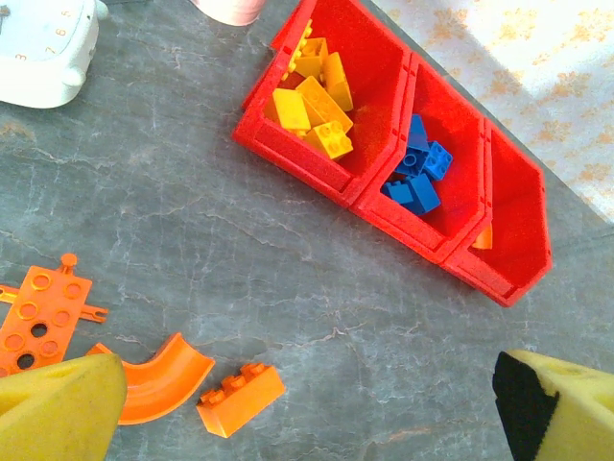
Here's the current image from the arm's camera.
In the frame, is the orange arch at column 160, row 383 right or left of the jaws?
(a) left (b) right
(a)
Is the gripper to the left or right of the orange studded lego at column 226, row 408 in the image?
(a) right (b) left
(a)
